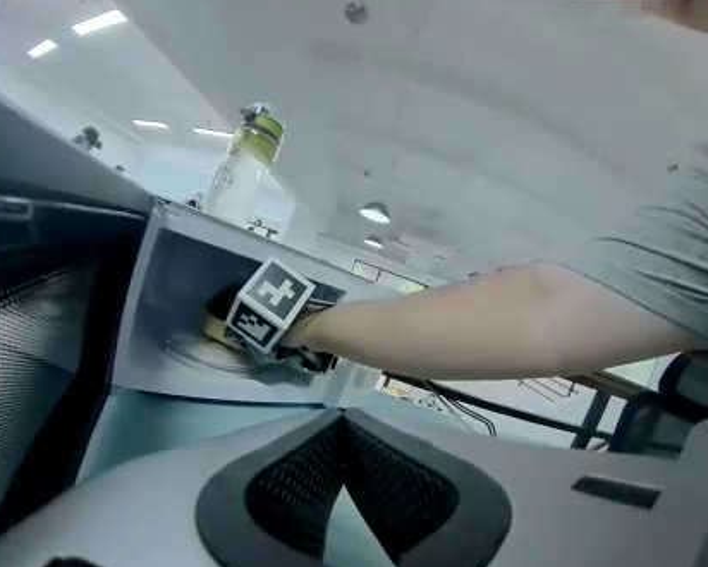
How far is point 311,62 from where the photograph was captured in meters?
2.63

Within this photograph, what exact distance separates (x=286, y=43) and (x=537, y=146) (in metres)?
3.32

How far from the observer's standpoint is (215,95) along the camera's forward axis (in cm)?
199.7

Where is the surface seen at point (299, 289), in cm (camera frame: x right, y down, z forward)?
(-6.5, 0.7, 30.9)

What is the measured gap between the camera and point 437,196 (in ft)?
15.70

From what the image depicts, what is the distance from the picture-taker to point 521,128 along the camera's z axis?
8.841ft

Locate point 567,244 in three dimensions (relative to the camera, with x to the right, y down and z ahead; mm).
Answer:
(4286, -764, 4390)

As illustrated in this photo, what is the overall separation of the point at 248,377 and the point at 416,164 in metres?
4.49

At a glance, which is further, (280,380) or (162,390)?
(280,380)

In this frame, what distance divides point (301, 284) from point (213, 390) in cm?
21.0

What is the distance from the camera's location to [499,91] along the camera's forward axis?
92.89 inches

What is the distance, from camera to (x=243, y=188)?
12.97 inches

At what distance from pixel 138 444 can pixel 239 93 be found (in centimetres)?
312.1

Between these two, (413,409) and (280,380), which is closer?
(280,380)

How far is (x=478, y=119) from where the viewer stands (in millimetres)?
2848

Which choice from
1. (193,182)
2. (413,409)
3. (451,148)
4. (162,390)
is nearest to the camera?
(162,390)

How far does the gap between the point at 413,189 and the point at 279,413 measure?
198.55 inches

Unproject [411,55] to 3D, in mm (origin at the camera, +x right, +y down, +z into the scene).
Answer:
(663, -2501, 2290)

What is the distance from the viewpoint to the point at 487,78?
2257 mm

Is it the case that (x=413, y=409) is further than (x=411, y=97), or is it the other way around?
(x=411, y=97)

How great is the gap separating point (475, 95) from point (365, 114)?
1.53 meters

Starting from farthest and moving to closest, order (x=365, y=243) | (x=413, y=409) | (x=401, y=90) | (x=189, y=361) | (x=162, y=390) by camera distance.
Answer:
(x=365, y=243)
(x=401, y=90)
(x=413, y=409)
(x=189, y=361)
(x=162, y=390)

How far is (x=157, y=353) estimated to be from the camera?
0.936 feet
